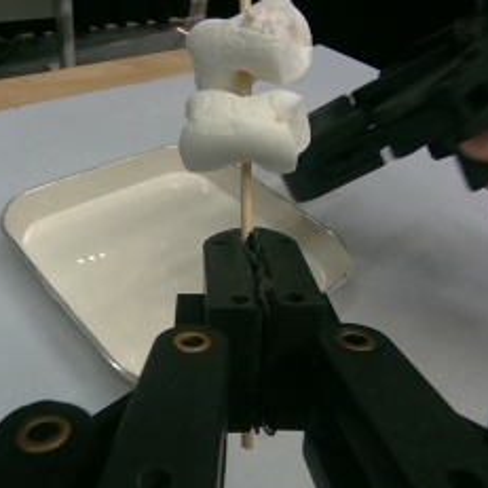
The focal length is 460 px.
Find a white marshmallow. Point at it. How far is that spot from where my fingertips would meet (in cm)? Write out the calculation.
Where the fingertips would meet: at (241, 284), depth ≈ 11.4 cm
White marshmallow: at (241, 129), depth ≈ 9.7 cm
Ahead = object depth − fingertip depth = 9.7 − 11.4 = -1.7 cm
Right of the fingertips ≈ -0.1 cm
Down from the fingertips ≈ -3.4 cm
Distance = √(ahead² + right² + down²) = √((-1.7)² + (-0.1)² + (-3.4)²) = 3.8 cm
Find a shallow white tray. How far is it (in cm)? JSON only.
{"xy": [110, 227], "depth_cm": 27.0}
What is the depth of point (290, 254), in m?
0.094
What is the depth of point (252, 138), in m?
0.097
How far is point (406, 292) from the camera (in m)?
0.266
